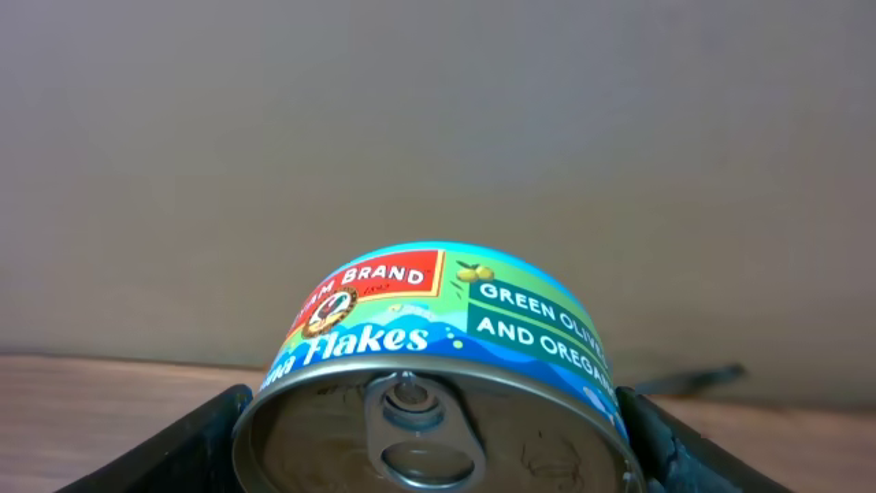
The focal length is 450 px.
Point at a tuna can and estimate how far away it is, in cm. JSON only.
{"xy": [435, 390], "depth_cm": 6.7}
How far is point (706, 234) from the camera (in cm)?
22.5
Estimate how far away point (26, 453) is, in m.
0.36
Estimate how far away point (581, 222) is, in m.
0.24
